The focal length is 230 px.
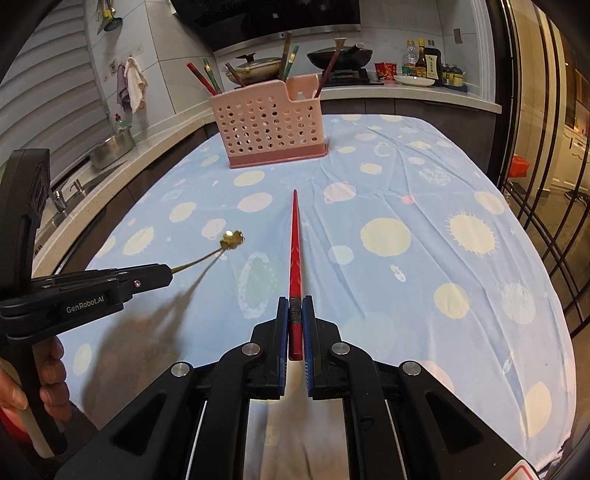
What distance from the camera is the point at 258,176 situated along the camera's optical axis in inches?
13.87

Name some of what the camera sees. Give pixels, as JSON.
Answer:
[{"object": "red tapered chopstick", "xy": [295, 251]}]

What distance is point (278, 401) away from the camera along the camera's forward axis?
4.93 inches

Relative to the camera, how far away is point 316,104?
31.2 centimetres

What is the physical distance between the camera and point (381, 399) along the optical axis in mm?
50

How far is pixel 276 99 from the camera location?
303 millimetres

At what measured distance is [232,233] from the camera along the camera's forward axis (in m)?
0.250

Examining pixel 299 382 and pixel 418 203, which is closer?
pixel 299 382

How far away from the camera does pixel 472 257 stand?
0.174 m

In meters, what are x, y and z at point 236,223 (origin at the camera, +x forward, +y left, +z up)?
(0.270, 0.072, 0.030)

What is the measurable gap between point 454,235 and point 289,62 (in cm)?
36.5

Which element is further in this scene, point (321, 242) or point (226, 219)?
point (226, 219)

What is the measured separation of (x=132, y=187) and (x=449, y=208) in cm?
73.9

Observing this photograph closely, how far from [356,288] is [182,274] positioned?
0.178 meters

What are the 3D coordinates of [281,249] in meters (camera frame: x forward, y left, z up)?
(0.226, 0.015, -0.002)

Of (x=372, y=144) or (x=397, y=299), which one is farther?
(x=372, y=144)

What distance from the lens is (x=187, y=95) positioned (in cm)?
86.2

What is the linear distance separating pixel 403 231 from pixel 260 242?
0.149 meters
